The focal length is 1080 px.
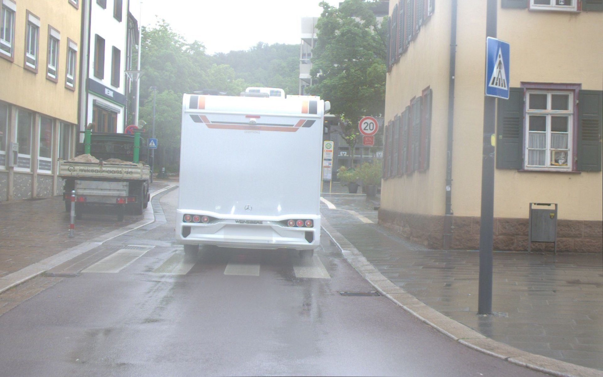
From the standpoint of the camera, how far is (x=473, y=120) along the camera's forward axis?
801 inches

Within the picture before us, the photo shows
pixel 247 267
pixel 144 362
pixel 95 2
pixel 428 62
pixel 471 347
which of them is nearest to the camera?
pixel 144 362

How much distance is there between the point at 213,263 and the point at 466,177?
5727mm

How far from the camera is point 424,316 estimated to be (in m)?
11.2

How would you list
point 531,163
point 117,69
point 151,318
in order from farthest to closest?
1. point 117,69
2. point 531,163
3. point 151,318

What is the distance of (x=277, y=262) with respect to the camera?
56.3 feet

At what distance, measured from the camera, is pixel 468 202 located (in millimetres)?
20316

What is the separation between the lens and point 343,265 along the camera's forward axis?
16418 mm

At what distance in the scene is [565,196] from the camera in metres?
20.3

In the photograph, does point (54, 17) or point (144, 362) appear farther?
point (54, 17)

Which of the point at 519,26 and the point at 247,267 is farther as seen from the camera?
the point at 519,26

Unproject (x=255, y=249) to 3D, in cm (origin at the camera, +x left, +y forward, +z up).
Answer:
(66, 1635, -97)

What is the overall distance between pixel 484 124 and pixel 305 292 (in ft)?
19.4

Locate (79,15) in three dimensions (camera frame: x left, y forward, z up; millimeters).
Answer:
(8590, 41994, 6546)

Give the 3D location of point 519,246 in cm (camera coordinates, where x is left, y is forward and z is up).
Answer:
(-413, 2020, -115)

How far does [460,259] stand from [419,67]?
6768mm

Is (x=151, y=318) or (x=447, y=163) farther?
(x=447, y=163)

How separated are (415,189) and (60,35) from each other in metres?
18.9

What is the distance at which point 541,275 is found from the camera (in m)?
20.1

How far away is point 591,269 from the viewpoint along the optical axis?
20.2 m

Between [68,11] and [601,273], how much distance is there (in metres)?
25.8

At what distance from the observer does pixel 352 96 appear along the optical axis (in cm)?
3951

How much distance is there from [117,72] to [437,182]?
98.5 ft
